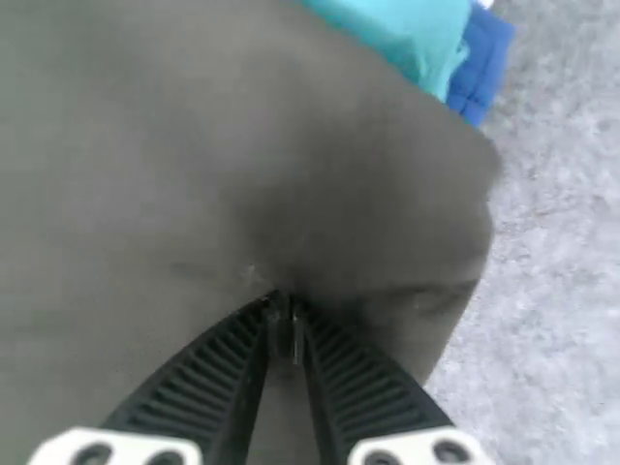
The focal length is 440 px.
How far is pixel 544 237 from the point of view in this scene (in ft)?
0.601

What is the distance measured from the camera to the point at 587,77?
0.545 ft

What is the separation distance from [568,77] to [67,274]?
187 millimetres

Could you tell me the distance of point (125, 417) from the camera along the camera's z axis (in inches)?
3.21

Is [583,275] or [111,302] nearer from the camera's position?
[111,302]

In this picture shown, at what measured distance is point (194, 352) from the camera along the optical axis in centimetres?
10.1

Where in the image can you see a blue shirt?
(489, 58)

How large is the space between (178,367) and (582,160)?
16.8cm

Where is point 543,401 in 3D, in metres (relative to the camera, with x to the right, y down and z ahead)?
(0.106, 0.080, 0.207)

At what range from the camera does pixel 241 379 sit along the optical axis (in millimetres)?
96

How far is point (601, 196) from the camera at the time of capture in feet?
0.593

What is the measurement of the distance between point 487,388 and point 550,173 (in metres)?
0.100

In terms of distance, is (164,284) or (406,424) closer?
(406,424)

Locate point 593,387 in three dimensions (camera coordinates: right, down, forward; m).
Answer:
(0.131, 0.074, 0.209)

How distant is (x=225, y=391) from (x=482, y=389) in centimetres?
15.0

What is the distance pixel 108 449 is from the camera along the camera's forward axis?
71 mm

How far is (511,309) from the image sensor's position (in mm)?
191

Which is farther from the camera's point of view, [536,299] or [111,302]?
[536,299]
